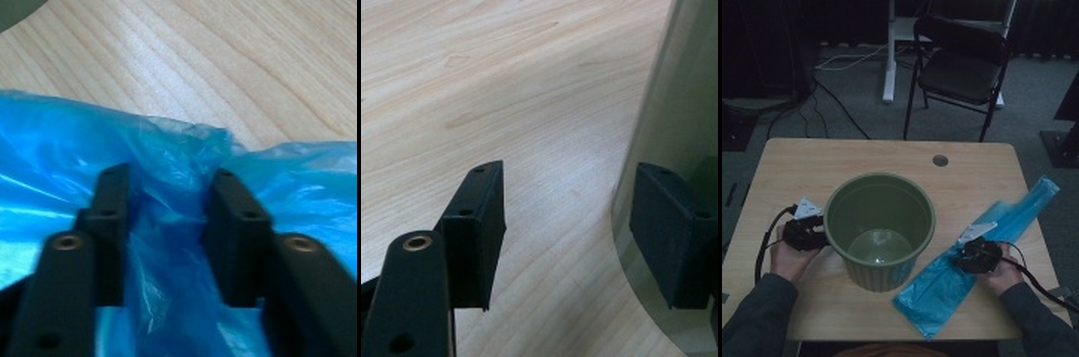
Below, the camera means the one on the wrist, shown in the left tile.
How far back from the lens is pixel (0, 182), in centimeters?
Roughly 9.1 centimeters.
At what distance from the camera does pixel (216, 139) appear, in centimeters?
Roughly 11.1 centimeters.
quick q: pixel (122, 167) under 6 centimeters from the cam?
No.
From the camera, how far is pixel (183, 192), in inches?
Roughly 3.8 inches.
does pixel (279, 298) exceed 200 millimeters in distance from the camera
No.
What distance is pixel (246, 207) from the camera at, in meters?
Roughly 0.080 meters.
